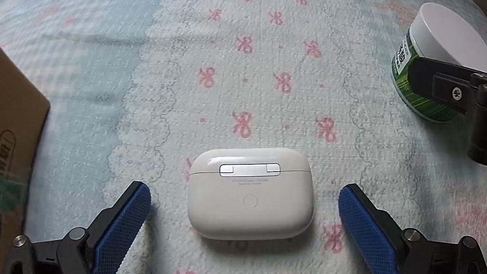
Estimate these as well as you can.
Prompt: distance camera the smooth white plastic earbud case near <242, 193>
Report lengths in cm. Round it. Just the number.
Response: 10

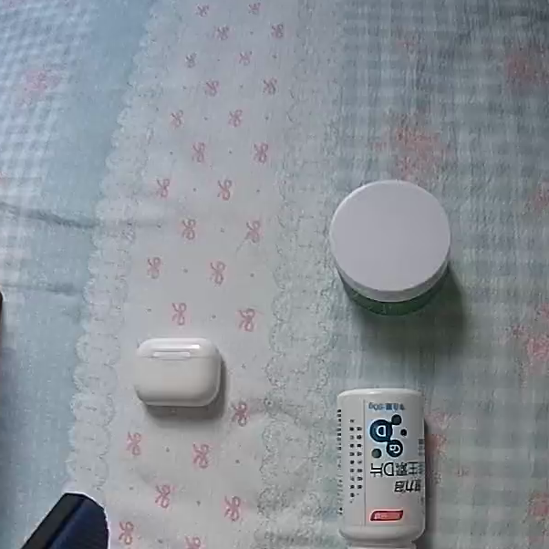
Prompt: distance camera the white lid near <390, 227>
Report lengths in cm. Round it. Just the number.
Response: 31

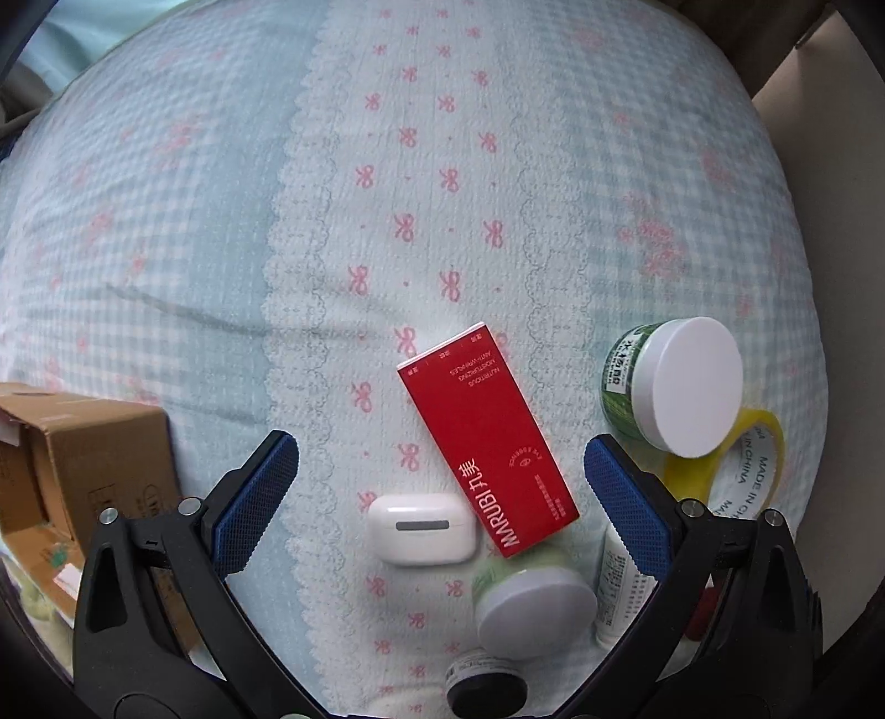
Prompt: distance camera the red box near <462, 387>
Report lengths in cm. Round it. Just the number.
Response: 14

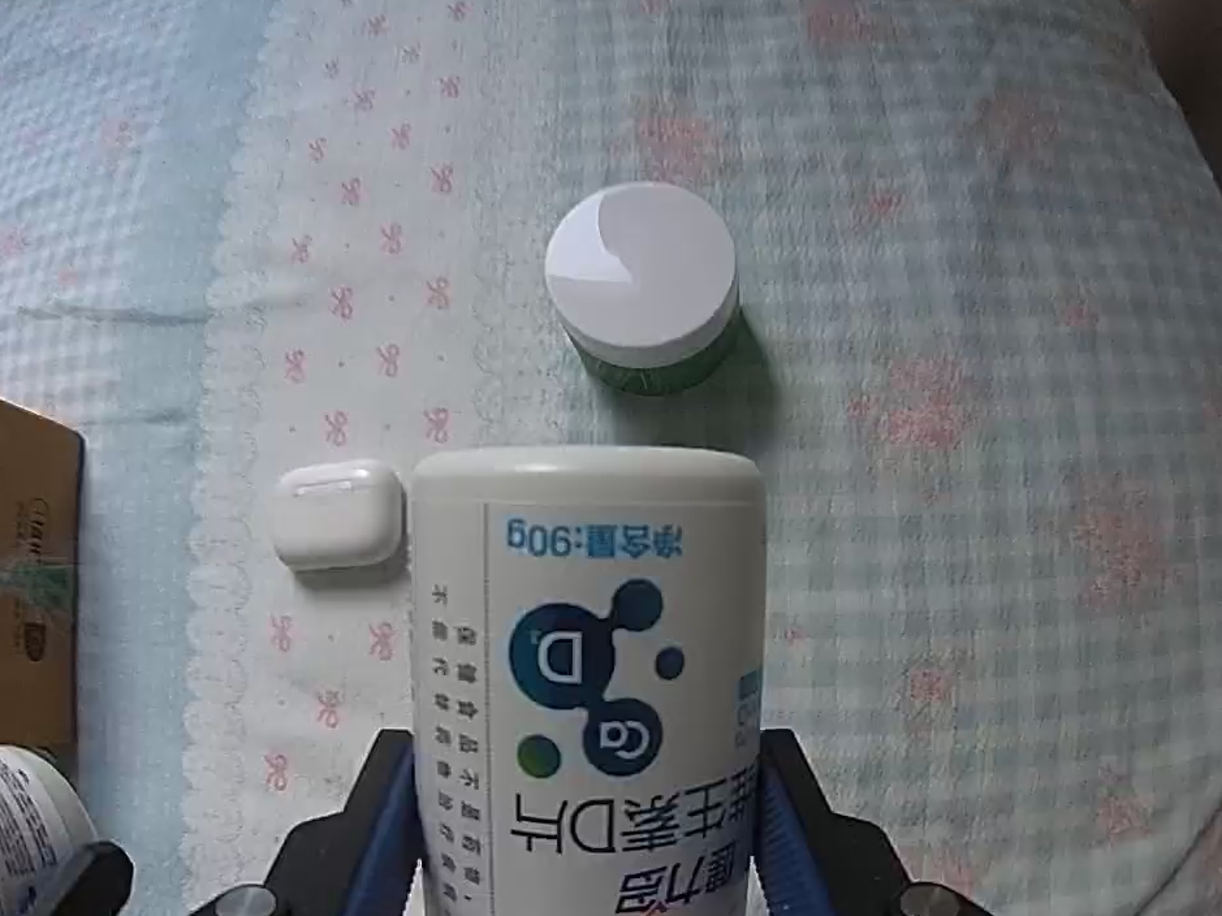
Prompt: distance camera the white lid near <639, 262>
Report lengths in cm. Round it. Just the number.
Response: 27

